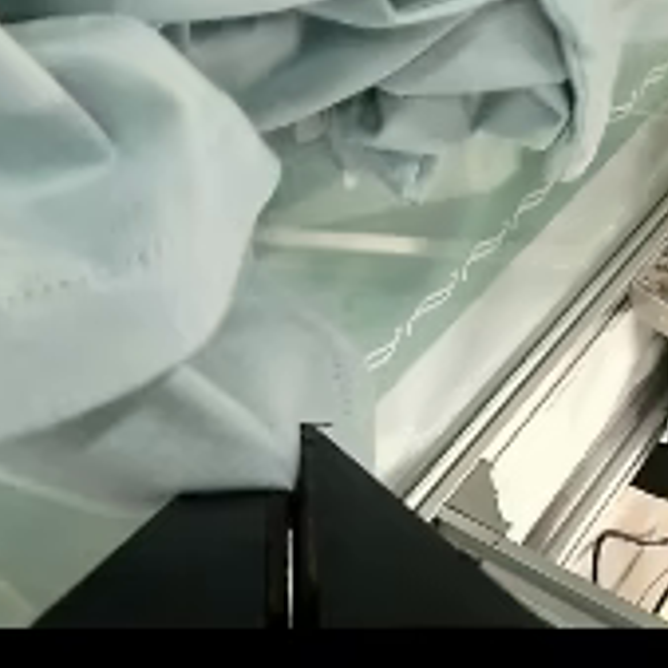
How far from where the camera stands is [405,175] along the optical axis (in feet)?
0.906

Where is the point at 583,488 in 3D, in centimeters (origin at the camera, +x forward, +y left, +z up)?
(53.5, -13.8, -8.6)

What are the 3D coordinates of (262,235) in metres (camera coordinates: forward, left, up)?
(0.271, 0.020, 0.028)

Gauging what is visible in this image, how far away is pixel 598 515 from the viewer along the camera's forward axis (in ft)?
1.819

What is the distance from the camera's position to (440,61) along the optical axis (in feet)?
0.814

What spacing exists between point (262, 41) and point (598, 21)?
97mm

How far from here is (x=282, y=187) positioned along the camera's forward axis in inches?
10.68

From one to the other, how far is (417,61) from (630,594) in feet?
1.675

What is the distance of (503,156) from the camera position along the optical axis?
0.356m

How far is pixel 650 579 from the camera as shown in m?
0.677

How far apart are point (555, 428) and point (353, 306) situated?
19.6cm

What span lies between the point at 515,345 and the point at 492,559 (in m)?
0.091

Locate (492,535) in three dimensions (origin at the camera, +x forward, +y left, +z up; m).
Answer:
(0.407, -0.067, -0.086)

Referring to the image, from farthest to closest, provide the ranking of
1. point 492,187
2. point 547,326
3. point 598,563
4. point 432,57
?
point 598,563 > point 547,326 > point 492,187 > point 432,57

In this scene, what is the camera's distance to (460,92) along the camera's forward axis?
10.16 inches

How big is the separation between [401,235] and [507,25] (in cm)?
9.1

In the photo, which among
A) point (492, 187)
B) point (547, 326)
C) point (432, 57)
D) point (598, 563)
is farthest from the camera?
point (598, 563)

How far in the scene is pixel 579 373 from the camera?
0.464 meters

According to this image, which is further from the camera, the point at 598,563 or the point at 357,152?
the point at 598,563

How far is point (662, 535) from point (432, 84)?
0.504m

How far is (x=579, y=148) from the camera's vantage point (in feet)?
0.928

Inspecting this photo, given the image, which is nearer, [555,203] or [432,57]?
[432,57]

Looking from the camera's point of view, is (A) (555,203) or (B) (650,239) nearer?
(A) (555,203)
